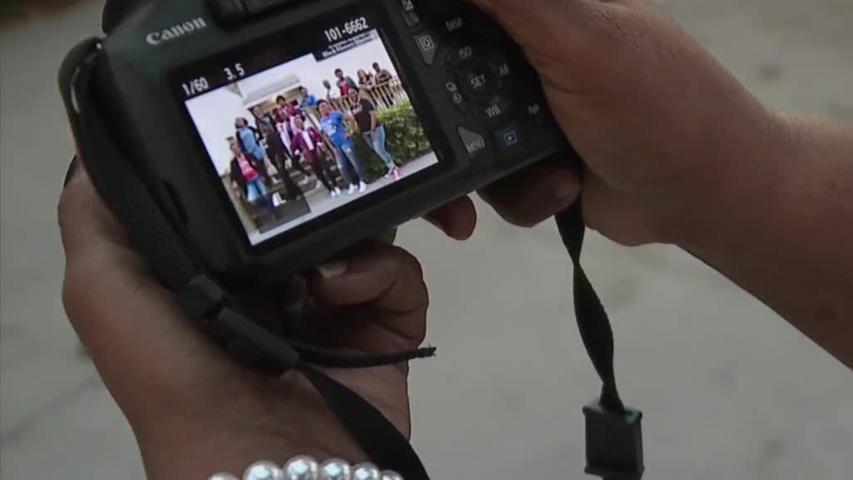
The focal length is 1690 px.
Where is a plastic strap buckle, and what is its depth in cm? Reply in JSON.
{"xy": [613, 442], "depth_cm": 48.4}
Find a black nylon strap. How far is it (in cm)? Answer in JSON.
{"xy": [591, 309], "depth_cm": 48.5}
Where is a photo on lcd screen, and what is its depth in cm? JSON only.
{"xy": [311, 136], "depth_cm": 41.2}
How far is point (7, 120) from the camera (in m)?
0.52
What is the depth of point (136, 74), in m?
0.39
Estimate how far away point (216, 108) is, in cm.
39.8
